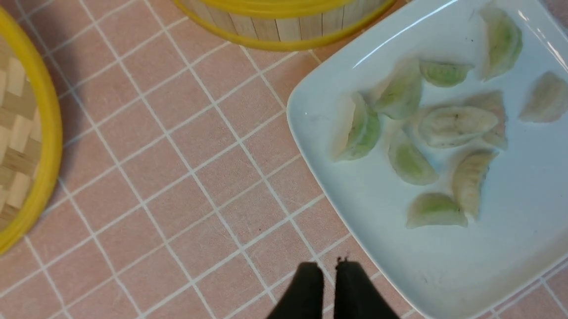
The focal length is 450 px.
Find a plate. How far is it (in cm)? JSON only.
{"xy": [557, 193], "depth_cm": 36.6}
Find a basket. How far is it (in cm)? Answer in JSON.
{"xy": [273, 25], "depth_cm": 34.0}
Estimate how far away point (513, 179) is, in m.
0.367
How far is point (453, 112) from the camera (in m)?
0.361
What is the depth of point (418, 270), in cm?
35.5
